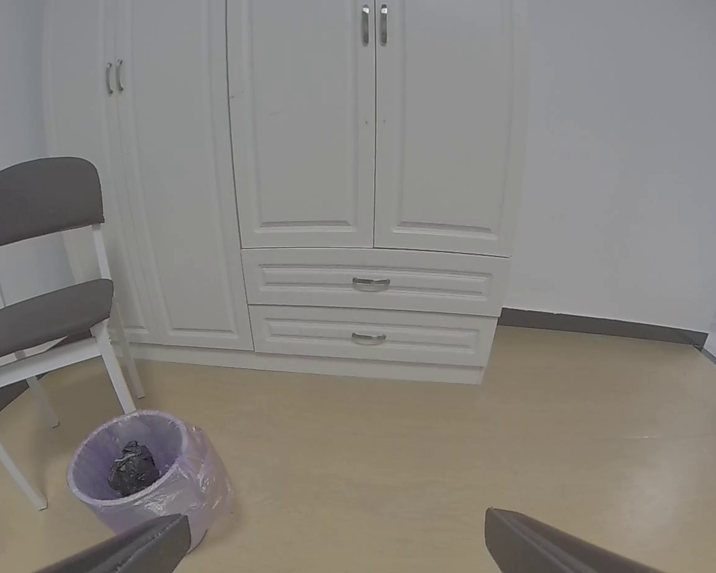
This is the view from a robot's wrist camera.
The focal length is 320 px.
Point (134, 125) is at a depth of 85.1 cm.
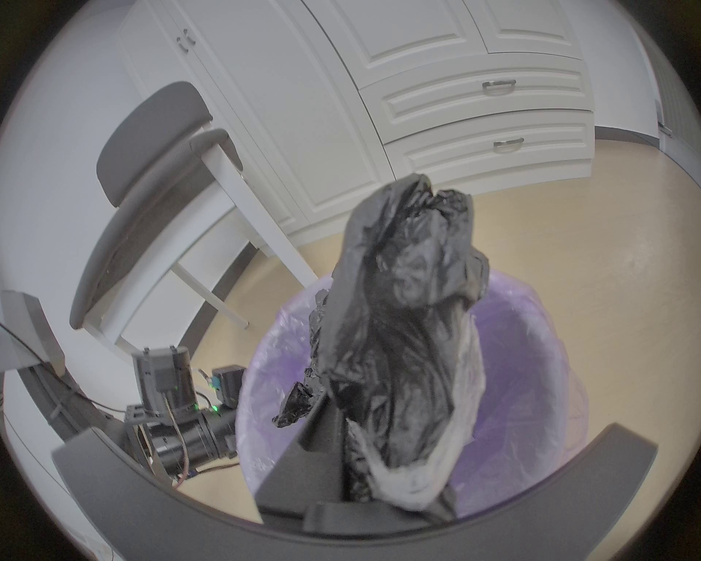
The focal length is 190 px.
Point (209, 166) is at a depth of 16.0 cm.
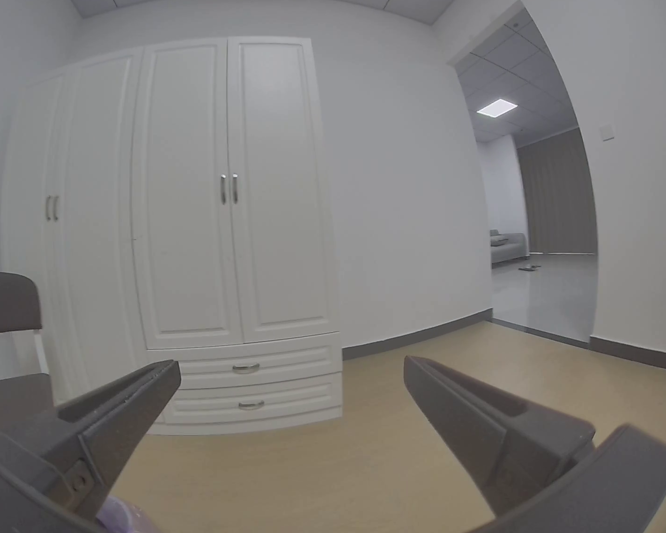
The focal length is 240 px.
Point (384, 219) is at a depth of 166.4 cm.
